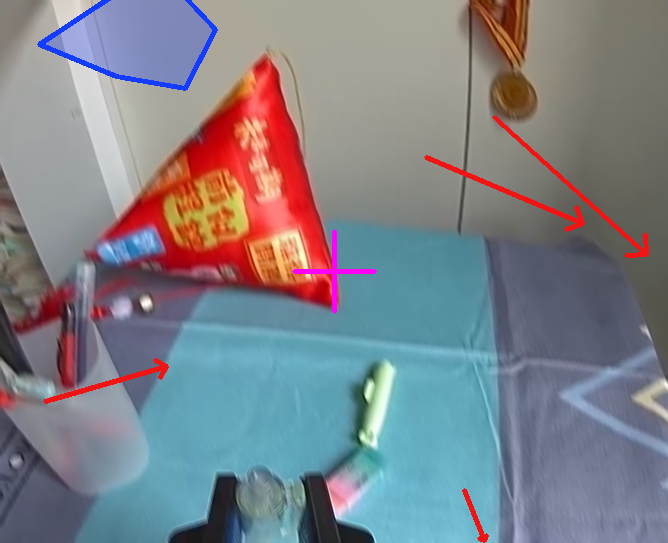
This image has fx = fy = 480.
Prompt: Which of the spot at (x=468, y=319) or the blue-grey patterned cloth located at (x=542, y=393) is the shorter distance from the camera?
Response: The blue-grey patterned cloth located at (x=542, y=393)

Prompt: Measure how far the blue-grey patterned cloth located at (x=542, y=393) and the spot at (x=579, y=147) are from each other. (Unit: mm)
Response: Approximately 427 mm

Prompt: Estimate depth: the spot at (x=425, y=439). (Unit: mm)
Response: Approximately 292 mm

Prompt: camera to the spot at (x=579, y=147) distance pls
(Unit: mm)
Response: Approximately 592 mm

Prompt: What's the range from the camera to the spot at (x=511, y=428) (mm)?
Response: Approximately 297 mm

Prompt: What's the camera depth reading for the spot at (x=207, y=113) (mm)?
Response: Approximately 674 mm

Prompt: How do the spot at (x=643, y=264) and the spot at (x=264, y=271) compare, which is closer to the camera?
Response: The spot at (x=264, y=271)

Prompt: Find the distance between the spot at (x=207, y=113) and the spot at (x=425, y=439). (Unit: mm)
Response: Approximately 572 mm

